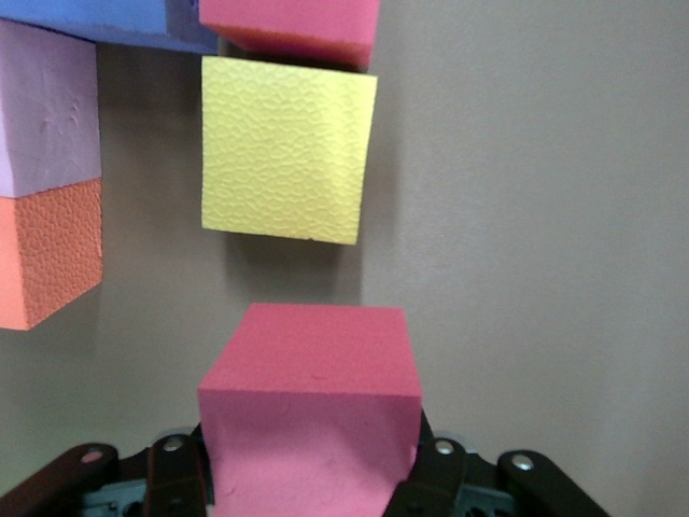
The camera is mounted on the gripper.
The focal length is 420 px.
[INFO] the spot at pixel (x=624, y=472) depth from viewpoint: 10.6 inches.
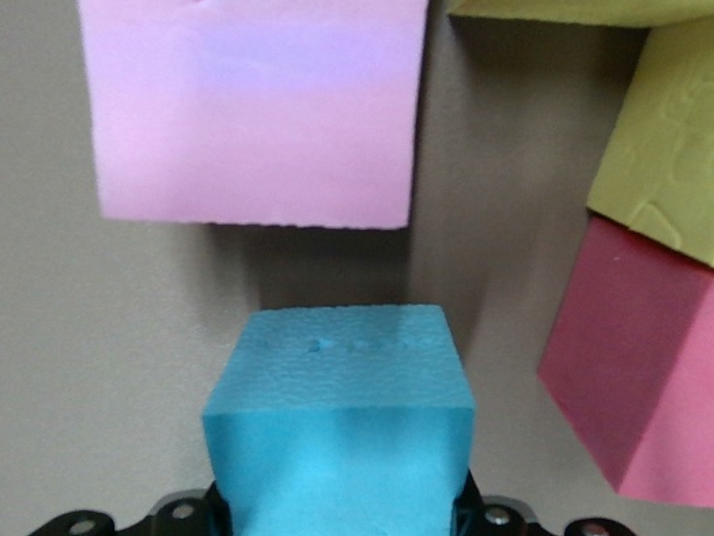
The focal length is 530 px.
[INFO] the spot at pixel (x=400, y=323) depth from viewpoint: 5.9 inches.
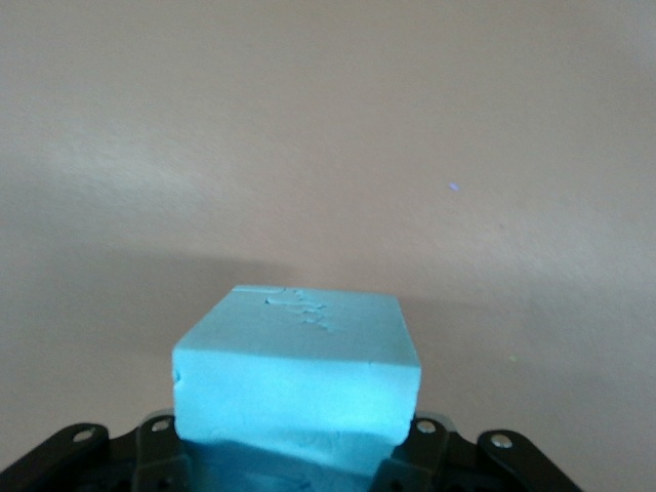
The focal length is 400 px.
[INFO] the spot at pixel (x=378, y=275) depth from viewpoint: 9.9 inches.
